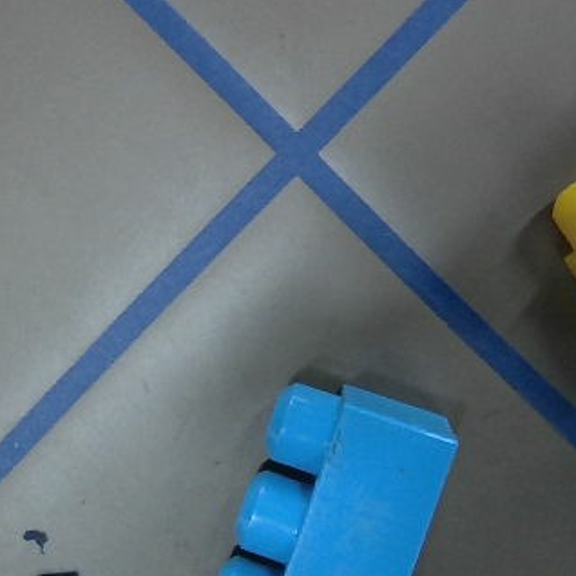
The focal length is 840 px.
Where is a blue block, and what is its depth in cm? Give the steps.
Pixel: (339, 538)
Opposite edges: (241, 509), (412, 570)
Size in pixels = √((412 − 241)² + (570 − 509)²) = 182 px
Physical size ≈ 5.7 cm
Distance from the camera = focal length × physical size / size in pixels = 840 × 5.7 / 182 = 26.3 cm
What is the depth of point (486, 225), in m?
0.282
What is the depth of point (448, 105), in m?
0.278
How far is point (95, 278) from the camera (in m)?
0.291
